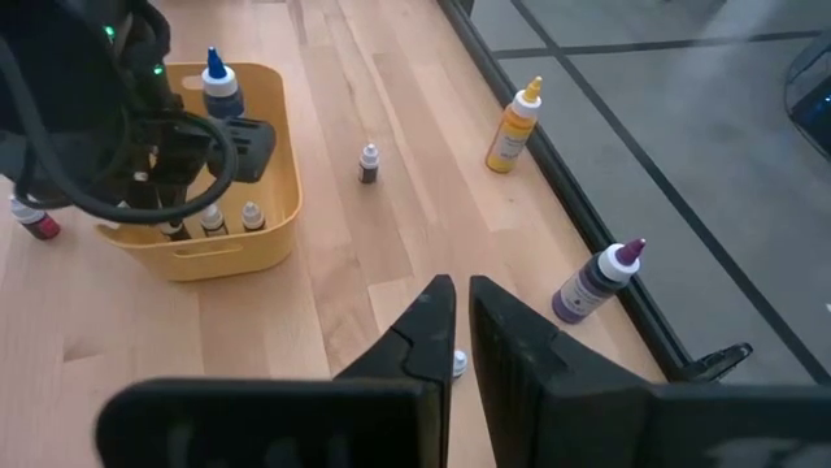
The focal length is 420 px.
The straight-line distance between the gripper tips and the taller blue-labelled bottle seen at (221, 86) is 34.6 cm.
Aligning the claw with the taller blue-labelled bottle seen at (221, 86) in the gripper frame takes 17.9 cm left and 4.7 cm up.
